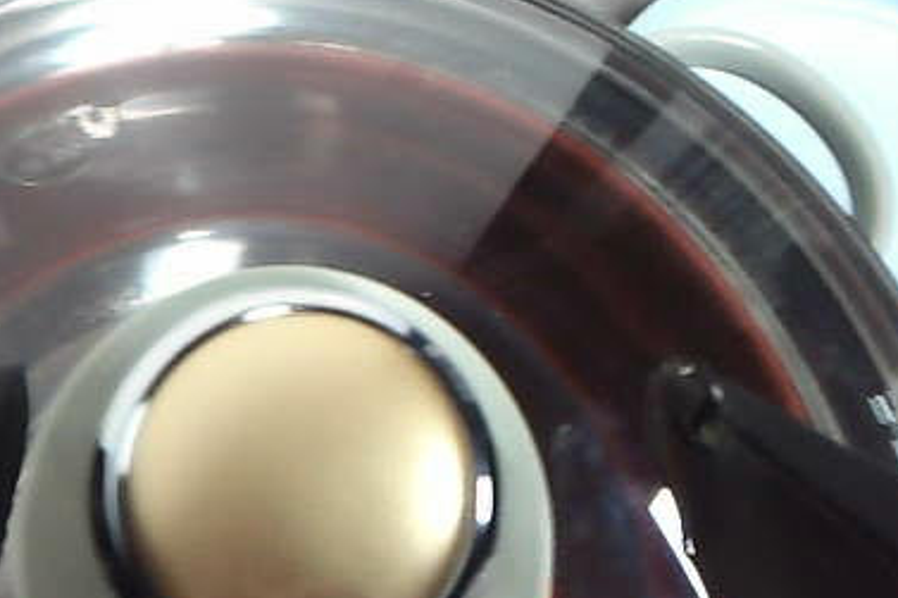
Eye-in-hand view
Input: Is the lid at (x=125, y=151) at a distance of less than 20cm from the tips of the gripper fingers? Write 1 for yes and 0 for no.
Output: 1
